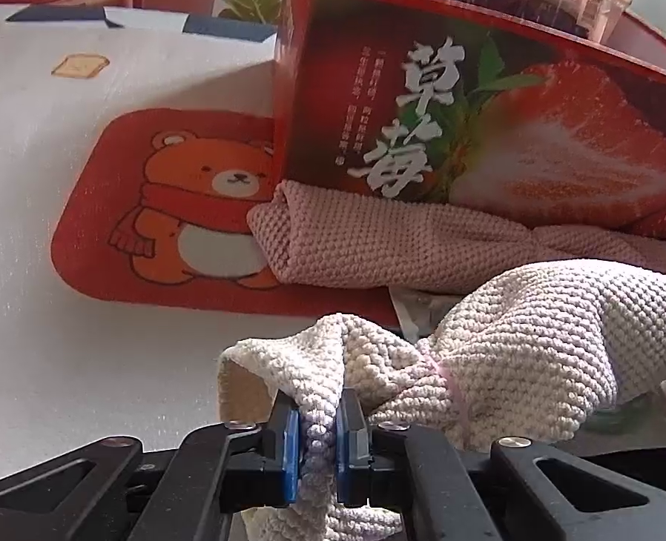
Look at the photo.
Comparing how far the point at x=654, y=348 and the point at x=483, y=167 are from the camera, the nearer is the point at x=654, y=348.
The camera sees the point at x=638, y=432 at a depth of 225 millimeters.
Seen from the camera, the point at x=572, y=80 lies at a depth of 250 millimeters.
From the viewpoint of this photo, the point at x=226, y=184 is 312 millimeters away.
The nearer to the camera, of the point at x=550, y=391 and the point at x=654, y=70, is the point at x=550, y=391.
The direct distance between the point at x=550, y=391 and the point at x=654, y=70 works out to 200 millimeters.
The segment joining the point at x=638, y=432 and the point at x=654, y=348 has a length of 78 millimeters.
